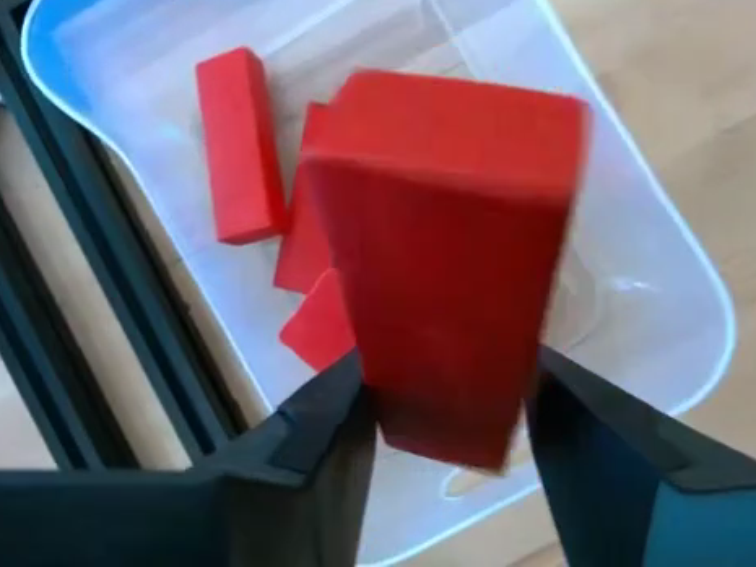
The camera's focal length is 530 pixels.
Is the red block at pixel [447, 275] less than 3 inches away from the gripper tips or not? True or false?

True

